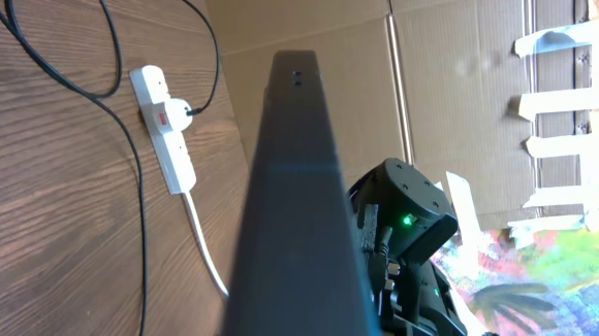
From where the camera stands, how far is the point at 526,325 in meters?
1.031

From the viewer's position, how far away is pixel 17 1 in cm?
33.9

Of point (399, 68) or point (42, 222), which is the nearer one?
point (42, 222)

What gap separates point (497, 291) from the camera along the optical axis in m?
1.013

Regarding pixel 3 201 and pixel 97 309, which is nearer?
pixel 3 201

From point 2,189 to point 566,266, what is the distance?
1252 mm

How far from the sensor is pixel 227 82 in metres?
0.902

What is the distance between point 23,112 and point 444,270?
3.475 ft

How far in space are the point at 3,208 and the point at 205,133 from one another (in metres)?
0.439

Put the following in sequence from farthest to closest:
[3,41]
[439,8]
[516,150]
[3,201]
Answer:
[516,150] → [439,8] → [3,41] → [3,201]

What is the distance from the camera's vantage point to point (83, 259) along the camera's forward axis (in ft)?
1.198

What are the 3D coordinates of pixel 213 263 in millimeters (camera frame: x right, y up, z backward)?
(-167, -185, -647)

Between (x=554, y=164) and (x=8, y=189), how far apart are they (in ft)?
3.580

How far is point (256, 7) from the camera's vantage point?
84.5 centimetres

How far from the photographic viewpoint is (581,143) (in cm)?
84.4

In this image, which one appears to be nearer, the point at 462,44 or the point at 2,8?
the point at 2,8

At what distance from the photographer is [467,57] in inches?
32.40

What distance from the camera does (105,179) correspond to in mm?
418

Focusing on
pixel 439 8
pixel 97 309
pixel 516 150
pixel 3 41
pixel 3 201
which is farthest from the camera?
pixel 516 150

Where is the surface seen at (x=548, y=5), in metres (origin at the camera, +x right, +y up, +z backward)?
(0.570, 0.372, -0.764)

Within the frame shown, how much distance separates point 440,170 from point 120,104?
790 mm

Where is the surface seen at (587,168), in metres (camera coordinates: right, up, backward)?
(0.741, -0.001, -0.862)

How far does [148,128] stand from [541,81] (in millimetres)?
888
